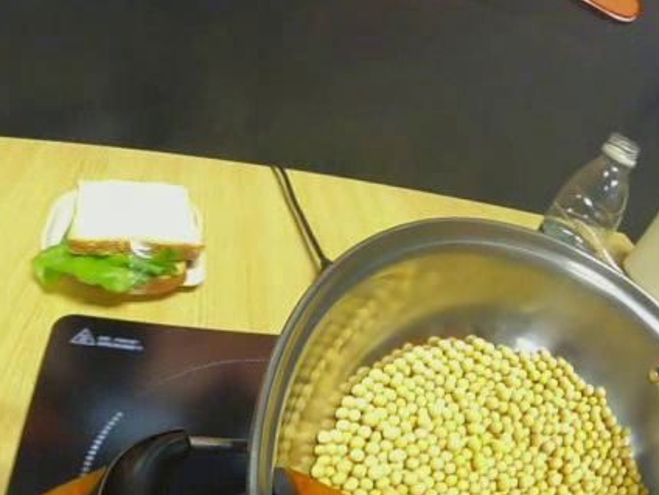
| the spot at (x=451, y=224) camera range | 20.5 cm |
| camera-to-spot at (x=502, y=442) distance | 18.7 cm |
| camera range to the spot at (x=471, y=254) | 21.3 cm |
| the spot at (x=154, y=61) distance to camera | 52.9 cm |
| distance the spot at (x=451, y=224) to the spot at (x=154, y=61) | 47.5 cm |
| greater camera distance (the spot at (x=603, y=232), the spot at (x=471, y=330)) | the spot at (x=603, y=232) |
